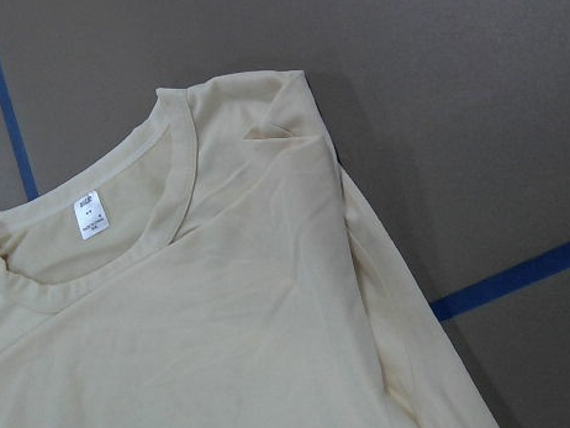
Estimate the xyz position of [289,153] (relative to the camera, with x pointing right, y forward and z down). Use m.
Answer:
(0.002, 0.281, -0.030)

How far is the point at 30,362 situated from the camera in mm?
374

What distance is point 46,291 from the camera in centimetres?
37.2

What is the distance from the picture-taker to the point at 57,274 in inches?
14.64

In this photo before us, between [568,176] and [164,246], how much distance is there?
0.216 m

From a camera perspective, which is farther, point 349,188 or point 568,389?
point 349,188

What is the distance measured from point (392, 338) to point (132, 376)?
6.31 inches

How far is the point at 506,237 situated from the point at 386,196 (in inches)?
2.33

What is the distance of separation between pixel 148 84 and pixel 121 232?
0.092 metres

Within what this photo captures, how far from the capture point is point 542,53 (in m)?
0.251

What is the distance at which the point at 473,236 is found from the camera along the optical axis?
0.260 metres

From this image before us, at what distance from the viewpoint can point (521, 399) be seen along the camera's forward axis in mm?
248

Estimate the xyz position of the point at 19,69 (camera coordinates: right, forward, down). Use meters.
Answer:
(-0.184, 0.401, -0.100)

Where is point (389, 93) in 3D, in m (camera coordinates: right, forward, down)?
(0.052, 0.282, -0.061)

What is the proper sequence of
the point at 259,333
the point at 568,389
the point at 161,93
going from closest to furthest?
the point at 568,389, the point at 259,333, the point at 161,93

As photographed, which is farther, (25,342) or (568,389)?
(25,342)

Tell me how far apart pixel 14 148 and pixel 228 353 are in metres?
0.215

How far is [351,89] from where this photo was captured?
29.1 cm

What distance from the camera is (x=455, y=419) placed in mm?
249

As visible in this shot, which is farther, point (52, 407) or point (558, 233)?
point (52, 407)

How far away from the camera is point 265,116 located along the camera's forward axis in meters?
0.296

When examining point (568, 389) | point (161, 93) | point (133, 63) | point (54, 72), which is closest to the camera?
point (568, 389)

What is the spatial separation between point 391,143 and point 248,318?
0.117m
